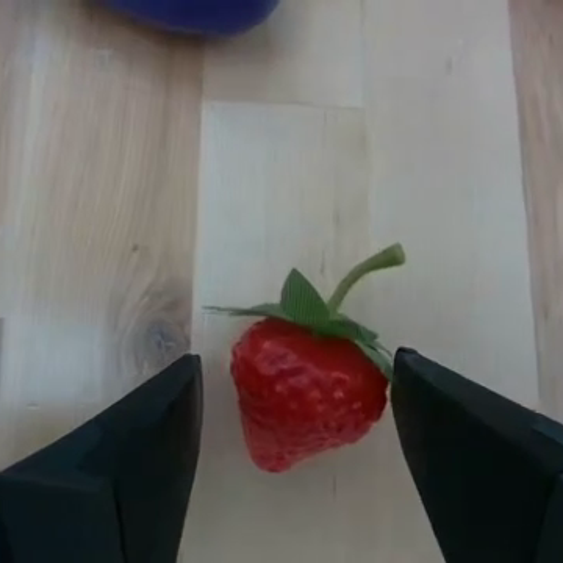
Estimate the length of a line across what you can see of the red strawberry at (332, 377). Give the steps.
Real size ≈ 3.4 cm
Edges: (304, 276), (351, 442)
Size in pixels = √((351 − 304)² + (442 − 276)²) = 173 px
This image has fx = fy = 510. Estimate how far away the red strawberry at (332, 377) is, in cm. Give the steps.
Distance = focal length × real size ÷ size in pixels = 510 × 3.4 ÷ 173 = 10.0 cm
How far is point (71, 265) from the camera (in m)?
0.122
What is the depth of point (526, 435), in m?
0.067
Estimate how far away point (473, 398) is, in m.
0.080
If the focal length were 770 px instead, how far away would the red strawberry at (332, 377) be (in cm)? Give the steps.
Distance = focal length × real size ÷ size in pixels = 770 × 3.4 ÷ 173 = 15.1 cm
